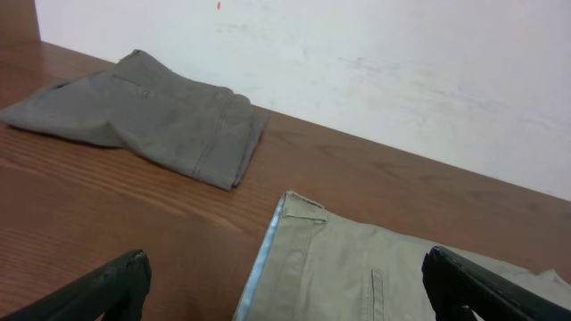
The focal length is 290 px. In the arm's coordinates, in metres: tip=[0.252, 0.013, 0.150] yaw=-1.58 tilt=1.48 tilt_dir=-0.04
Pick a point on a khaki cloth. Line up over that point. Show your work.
Khaki cloth: pixel (374, 276)
Spot straight below the gripper: below the picture
Offset right in the picture ≈ 0.141 m
Offset up in the picture ≈ 0.131 m
Picture right, in the arm's axes = (cos(yaw), sin(yaw)) = (cos(-1.58), sin(-1.58)) = (-0.009, -1.000)
Picture up, in the arm's axes = (-sin(yaw), cos(yaw)) = (1.000, -0.009)
Move = offset right × picture right + offset up × picture up = 0.141 × (-0.009, -1.000) + 0.131 × (1.000, -0.009) = (0.130, -0.142) m
Goal = tip + move = (0.252, 0.013) + (0.130, -0.142) = (0.382, -0.129) m
Length of the move = √(0.130² + (-0.142)²) = 0.193 m
Lined up already (within 0.02 m)? 0.193 ≥ 0.02, so no
